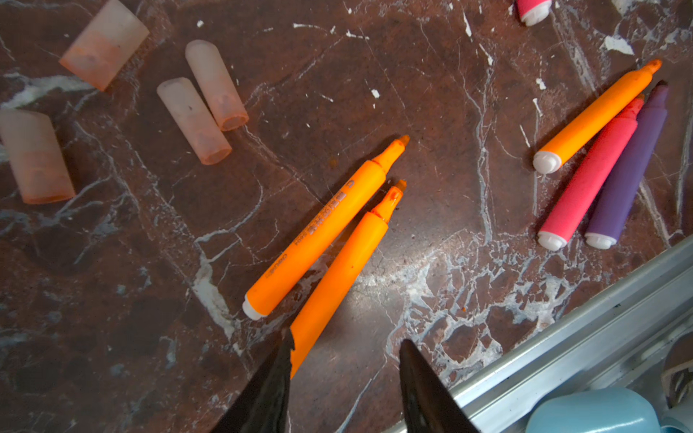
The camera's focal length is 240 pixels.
Would the purple pen at [630, 173] remain out ahead of the end effector after it moves 7.1 centimetres forward? Yes
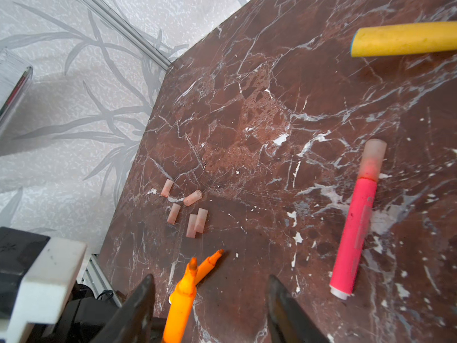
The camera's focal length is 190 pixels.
Would the pink pen at [356, 231] remain out ahead of the end effector after it moves 4.1 centimetres forward? Yes
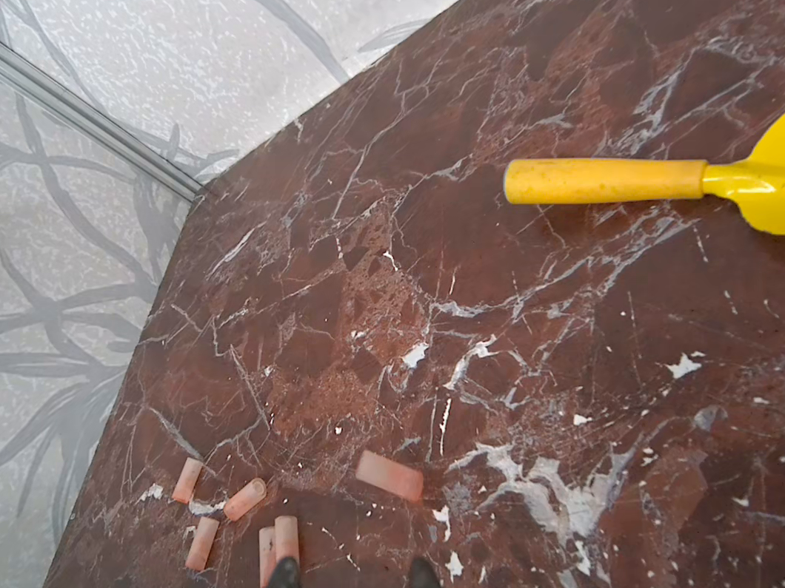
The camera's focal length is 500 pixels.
Would the pen caps at [244, 500] remain out ahead of the end effector after it moves 8.9 centimetres forward? Yes
